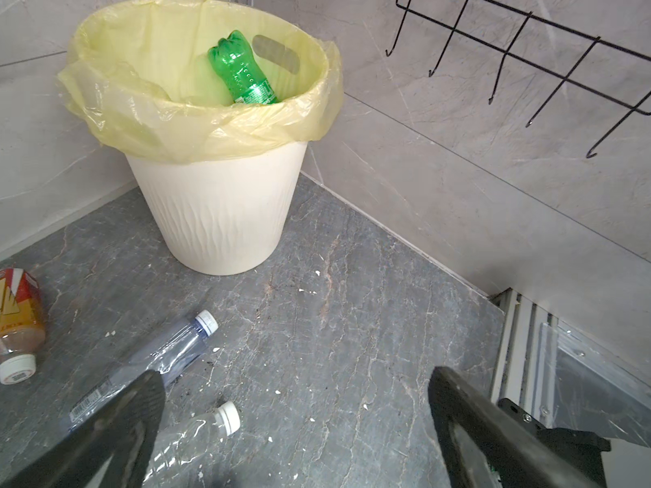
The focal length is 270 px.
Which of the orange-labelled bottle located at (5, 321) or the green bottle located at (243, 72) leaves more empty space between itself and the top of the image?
the orange-labelled bottle
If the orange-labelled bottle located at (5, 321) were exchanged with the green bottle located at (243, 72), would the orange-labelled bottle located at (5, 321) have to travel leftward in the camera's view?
no
